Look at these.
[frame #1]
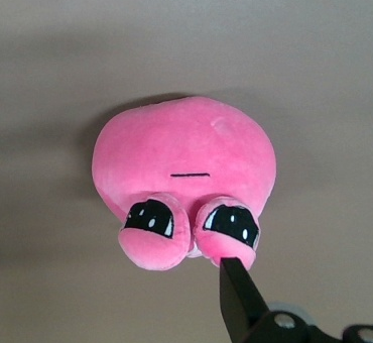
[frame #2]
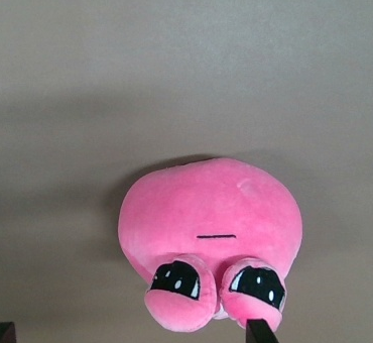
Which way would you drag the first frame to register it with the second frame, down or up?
Down.

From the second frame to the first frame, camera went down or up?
Down.

